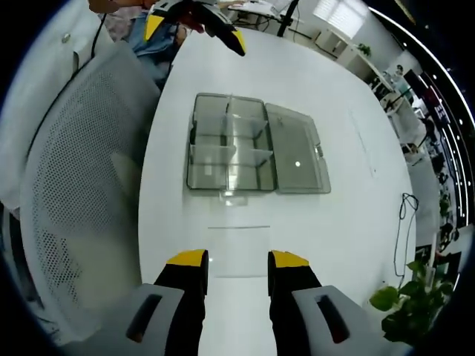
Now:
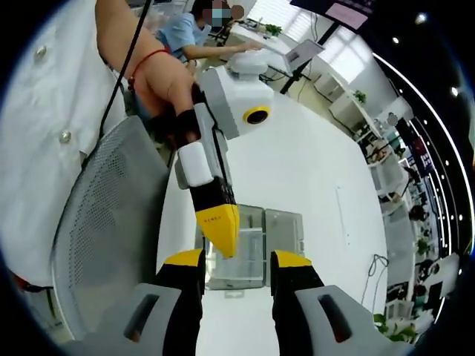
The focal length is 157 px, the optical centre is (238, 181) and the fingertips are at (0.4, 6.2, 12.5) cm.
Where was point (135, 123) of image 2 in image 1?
[123, 46]
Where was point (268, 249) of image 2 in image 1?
[275, 148]
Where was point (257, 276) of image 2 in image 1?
[266, 179]
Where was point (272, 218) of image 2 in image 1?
[276, 118]
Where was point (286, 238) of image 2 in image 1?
[298, 143]
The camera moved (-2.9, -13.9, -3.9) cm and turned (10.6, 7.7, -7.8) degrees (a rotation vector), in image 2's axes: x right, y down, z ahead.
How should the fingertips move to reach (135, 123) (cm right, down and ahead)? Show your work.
Same point in image 1: (123, 46)
Lens distortion: too large to triangulate
Depth by eye ≈ 18.4 cm
Right of the camera ≈ -15.1 cm
Down from the camera ≈ -8.6 cm
From the fingertips = (right, down, depth) - fingertips = (-15.1, -8.6, 18.4) - (0.4, 6.2, 12.5) = (-15.5, -14.8, 5.9) cm
Between the fingers? no
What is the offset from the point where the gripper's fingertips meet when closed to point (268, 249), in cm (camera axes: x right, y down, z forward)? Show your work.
Same point in image 1: (275, 148)
Lens distortion: too large to triangulate
Depth by eye ≈ 29.6 cm
Right of the camera ≈ 6.2 cm
Down from the camera ≈ 13.9 cm
From the fingertips = (right, down, depth) - fingertips = (6.2, 13.9, 29.6) - (0.4, 6.2, 12.5) = (5.8, 7.7, 17.1) cm
Between the fingers? no
